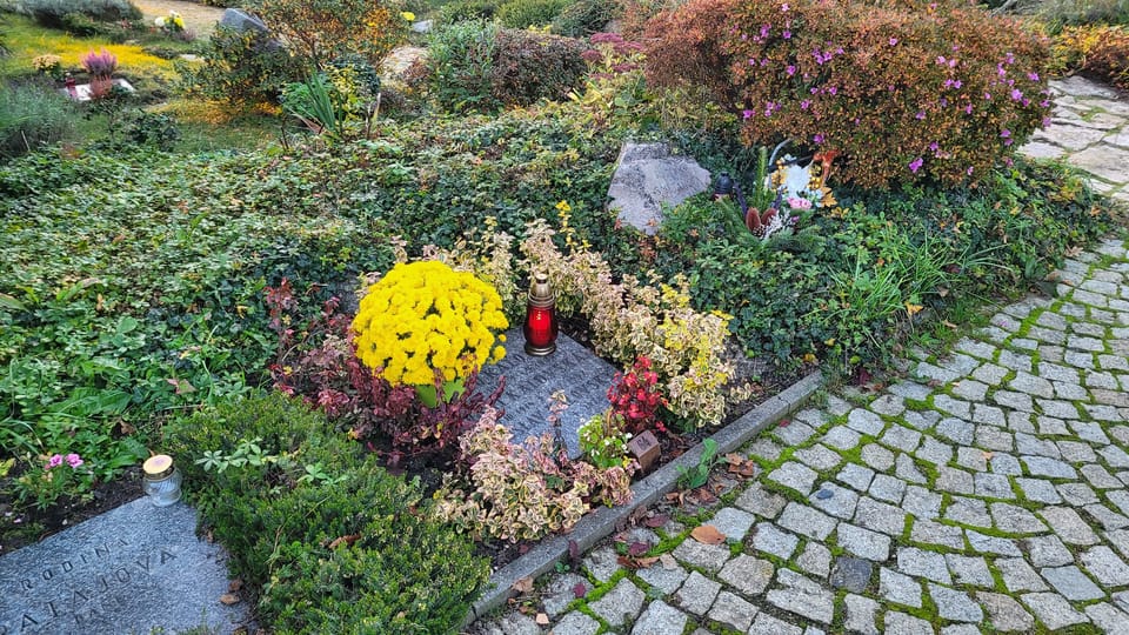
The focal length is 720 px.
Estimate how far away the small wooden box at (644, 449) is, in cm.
375.6
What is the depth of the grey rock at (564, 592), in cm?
319.5
